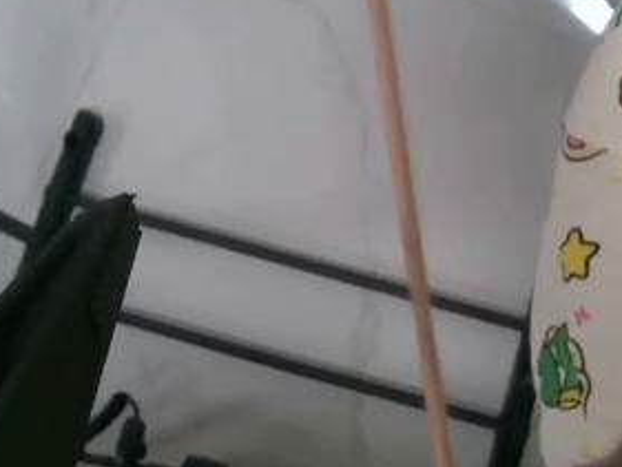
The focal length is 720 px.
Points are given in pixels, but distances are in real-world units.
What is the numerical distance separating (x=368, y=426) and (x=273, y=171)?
1.294 feet

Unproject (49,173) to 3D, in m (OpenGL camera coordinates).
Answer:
(-0.388, 0.090, -1.086)

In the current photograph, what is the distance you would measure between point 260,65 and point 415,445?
2.003 ft

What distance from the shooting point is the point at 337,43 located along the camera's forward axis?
3.652 feet

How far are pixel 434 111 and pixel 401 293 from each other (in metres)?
0.284

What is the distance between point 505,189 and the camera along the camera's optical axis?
3.477 ft

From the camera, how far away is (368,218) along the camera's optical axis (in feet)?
3.471

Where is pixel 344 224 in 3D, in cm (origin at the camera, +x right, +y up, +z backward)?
(4.9, 1.4, -105.6)

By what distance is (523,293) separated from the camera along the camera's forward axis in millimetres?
1025

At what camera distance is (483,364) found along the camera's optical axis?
1011 millimetres

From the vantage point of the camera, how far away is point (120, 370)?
102.2 cm

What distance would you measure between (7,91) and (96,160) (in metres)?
0.180

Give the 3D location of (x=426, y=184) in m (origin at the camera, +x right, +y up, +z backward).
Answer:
(0.172, 0.074, -1.066)

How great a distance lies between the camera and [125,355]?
1.025 m

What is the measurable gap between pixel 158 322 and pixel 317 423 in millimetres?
268

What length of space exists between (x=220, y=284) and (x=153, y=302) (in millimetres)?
98

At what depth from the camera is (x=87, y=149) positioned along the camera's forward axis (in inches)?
42.38

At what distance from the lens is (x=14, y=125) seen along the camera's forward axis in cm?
110.1
